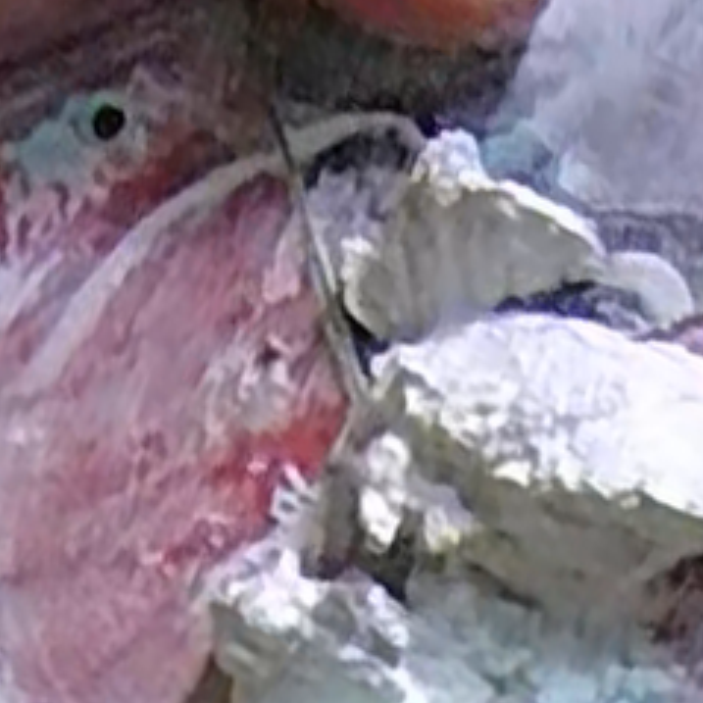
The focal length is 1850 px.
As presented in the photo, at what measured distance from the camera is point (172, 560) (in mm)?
206

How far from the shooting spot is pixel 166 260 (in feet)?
0.714

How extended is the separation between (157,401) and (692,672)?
67mm

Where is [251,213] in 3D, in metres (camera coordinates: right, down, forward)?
(-0.012, -0.016, 0.217)

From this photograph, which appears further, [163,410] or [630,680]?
[163,410]

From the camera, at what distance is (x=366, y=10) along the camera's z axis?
0.209 metres

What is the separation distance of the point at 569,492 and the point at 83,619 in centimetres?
5.9

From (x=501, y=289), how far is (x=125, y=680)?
5.8 cm

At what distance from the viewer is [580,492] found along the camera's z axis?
0.179 meters

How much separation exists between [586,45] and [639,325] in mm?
34

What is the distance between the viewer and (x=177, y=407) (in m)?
0.212

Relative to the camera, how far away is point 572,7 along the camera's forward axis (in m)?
0.210

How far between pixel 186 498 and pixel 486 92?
57mm

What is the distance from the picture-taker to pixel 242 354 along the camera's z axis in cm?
21.2

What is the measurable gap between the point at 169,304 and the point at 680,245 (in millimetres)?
59

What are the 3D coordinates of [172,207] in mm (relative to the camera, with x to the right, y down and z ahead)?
(-21, -17, 219)

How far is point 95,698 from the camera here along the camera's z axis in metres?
0.203

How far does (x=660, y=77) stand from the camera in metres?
0.205

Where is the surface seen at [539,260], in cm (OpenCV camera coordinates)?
(2.0, -1.0, 20.1)
